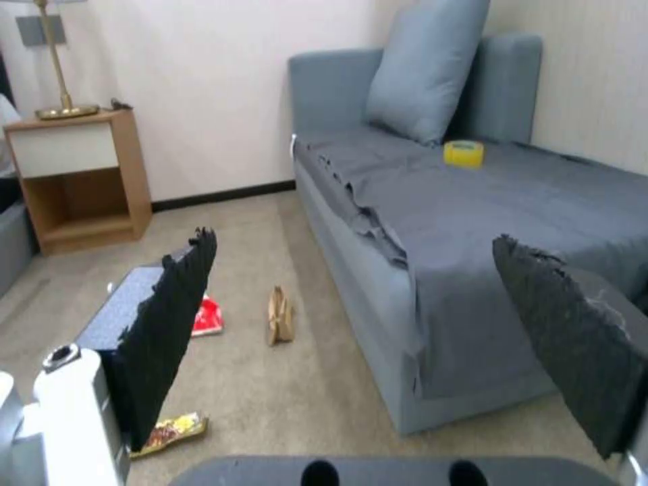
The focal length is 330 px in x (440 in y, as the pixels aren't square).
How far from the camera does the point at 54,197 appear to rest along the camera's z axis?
5.103 ft

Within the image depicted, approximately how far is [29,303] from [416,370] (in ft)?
4.501

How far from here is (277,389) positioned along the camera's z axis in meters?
0.821

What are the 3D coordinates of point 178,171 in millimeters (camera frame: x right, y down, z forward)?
(-818, -304, 1834)

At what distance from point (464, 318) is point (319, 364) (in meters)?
0.439

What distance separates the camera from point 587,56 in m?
0.991

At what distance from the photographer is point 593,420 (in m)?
0.075

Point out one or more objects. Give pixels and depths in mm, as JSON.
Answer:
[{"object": "wrapper", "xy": [172, 430], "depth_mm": 726}, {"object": "grey-blue fabric sofa", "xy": [472, 229], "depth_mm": 654}]

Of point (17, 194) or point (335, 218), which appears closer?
point (335, 218)

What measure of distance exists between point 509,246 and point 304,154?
1.269 metres

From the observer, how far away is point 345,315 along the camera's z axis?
3.401ft

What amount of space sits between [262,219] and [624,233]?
1.391 metres

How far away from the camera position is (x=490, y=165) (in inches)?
39.05

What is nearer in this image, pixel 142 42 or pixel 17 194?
pixel 17 194

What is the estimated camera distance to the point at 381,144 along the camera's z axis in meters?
1.275

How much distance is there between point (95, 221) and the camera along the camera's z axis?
1605 mm

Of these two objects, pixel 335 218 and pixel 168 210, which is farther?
pixel 168 210

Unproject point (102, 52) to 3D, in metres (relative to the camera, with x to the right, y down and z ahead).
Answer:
(-1.100, -0.712, 1.616)
